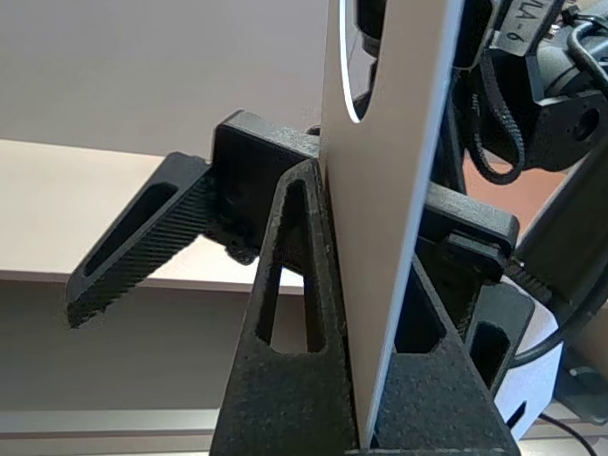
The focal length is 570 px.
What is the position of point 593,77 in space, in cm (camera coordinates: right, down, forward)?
(13.0, -6.8, 25.7)

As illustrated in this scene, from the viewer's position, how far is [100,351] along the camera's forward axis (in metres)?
1.086

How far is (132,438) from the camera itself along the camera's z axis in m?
0.983

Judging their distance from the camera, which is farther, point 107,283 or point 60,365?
point 60,365

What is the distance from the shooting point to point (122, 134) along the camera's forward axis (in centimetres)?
106.2

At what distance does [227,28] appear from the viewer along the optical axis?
1013mm

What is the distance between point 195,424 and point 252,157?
36.30 inches

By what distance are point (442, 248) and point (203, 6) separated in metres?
0.909

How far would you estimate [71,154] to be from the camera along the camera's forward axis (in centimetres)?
102.7

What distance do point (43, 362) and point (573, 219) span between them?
945 mm

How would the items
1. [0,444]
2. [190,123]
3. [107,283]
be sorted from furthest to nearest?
1. [190,123]
2. [0,444]
3. [107,283]

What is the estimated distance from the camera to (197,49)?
1.019 metres

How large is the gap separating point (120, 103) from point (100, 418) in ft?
1.854

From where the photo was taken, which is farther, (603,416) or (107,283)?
(603,416)

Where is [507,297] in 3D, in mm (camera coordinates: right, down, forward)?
(73, 25, 211)

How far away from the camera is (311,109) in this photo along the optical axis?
1138 mm

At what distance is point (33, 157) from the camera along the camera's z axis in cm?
97.6

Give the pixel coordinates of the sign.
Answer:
(387,146)
